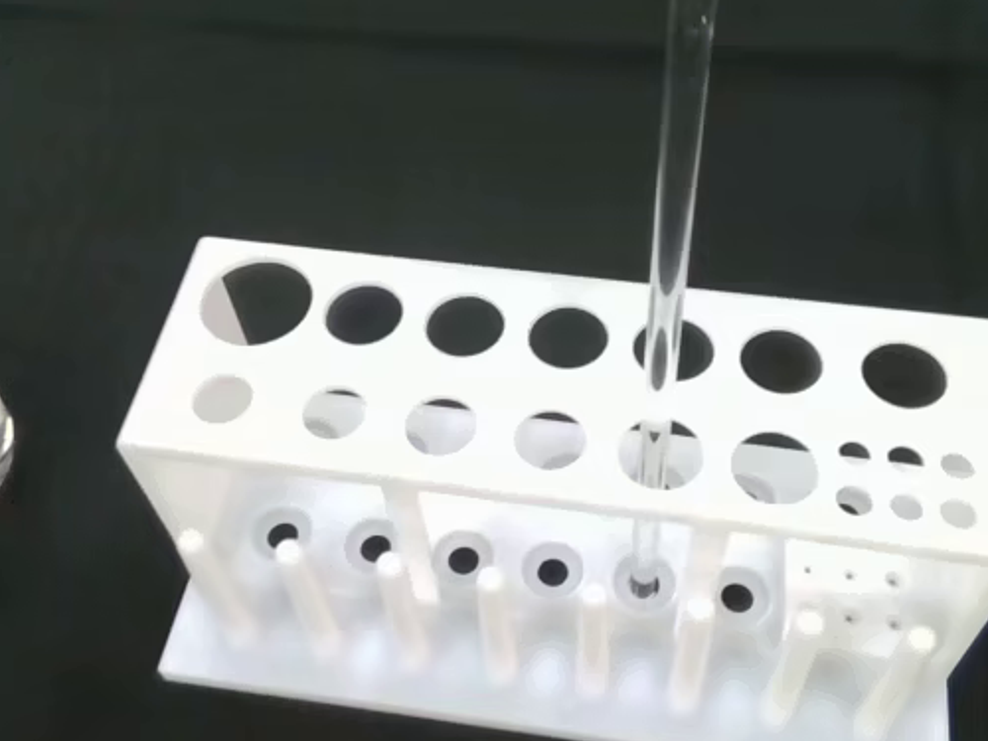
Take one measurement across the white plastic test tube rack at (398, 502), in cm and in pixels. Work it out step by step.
True size ≈ 13.2 cm
Edges: (548, 733), (598, 281)
Size in the image = √((598 - 548)² + (733 - 281)²) = 455 px
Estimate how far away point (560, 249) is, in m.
0.46
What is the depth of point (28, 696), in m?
0.36
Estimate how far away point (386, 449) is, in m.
0.31
